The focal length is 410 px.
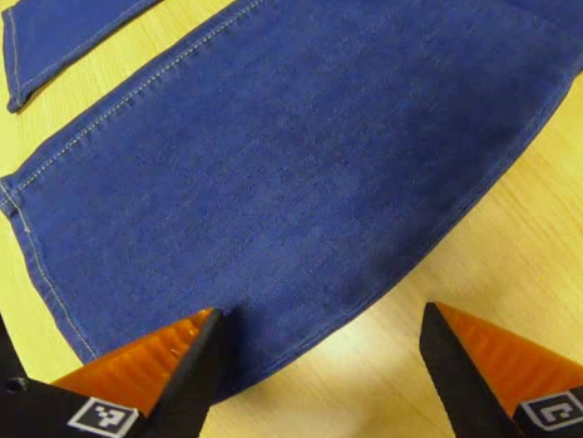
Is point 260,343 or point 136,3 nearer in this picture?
point 260,343

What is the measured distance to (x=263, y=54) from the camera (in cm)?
19.5

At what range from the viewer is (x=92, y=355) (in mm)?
183

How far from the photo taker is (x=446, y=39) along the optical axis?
0.173 meters

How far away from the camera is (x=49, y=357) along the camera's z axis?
0.192 meters

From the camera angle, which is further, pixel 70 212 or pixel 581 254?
pixel 70 212

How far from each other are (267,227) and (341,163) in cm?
4.5

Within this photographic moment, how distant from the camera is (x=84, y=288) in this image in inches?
7.45

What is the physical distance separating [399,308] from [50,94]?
26.5cm

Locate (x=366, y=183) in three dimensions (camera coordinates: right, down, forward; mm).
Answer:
(32, -16, 167)

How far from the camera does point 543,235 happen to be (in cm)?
14.7

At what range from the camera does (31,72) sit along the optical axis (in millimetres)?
240

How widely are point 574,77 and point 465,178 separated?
91mm

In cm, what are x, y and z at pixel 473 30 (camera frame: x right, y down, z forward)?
(9.5, -10.8, 17.1)

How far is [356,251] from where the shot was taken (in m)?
0.162

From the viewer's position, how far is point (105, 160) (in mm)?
203

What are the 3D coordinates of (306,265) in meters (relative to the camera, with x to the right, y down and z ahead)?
(0.006, 0.022, 0.165)

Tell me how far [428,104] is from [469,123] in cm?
2.2

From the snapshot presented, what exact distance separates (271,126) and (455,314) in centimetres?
12.3

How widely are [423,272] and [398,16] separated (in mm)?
149
